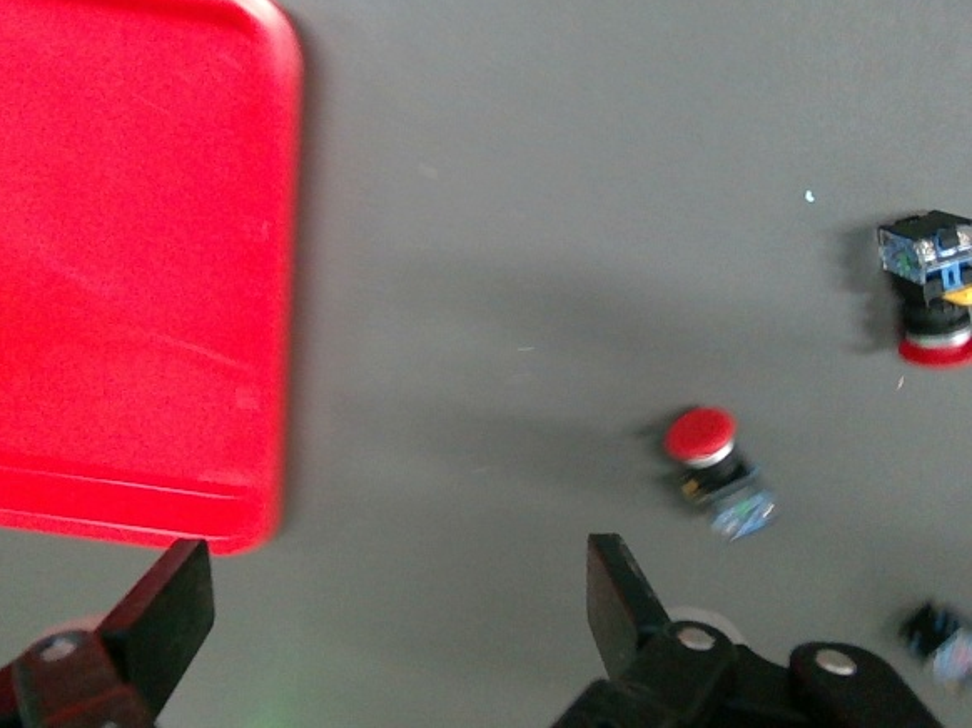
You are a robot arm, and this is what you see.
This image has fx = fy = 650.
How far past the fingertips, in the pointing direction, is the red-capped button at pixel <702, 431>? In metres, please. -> 0.224 metres
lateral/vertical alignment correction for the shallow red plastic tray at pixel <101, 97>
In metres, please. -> 0.175 metres left, 0.174 metres up
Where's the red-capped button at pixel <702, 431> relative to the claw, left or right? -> right
